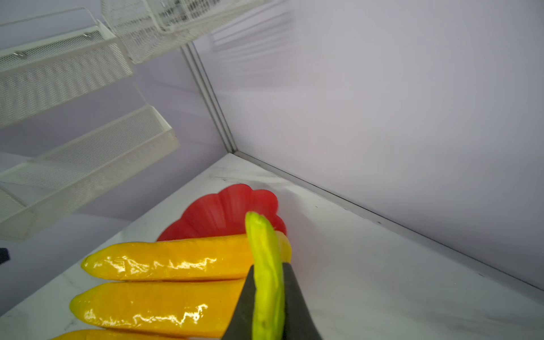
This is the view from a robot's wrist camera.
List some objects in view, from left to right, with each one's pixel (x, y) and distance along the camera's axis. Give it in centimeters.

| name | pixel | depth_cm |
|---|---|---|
| yellow plastic cucumber | [206, 309] | 13.2 |
| red scalloped bowl | [223, 213] | 41.5 |
| yellow plastic cucumber | [231, 257] | 14.5 |
| yellow plastic cucumber | [269, 316] | 6.2 |

